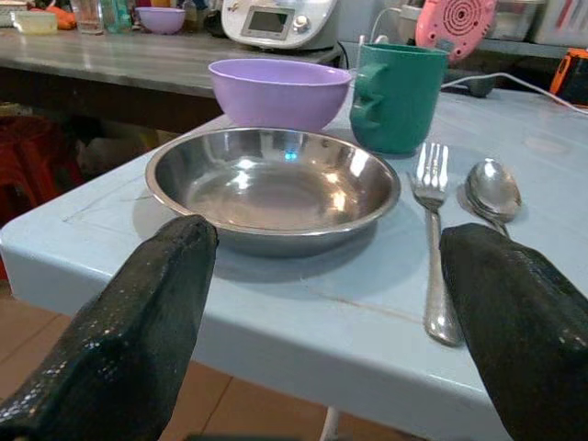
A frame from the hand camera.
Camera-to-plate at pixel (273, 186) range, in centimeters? roughly 27.6 centimetres
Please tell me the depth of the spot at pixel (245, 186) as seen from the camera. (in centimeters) roughly 27.4 centimetres
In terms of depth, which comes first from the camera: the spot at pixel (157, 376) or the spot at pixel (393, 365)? the spot at pixel (157, 376)
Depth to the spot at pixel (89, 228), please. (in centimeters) roughly 21.9 centimetres
